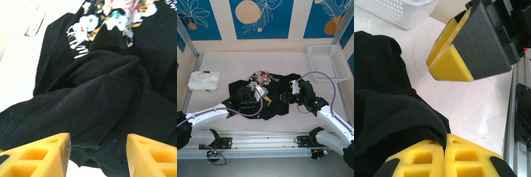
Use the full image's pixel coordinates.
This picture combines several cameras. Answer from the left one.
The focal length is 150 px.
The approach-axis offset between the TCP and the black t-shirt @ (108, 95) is 2.4 inches.
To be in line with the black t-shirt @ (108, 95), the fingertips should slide 0.4 inches right.
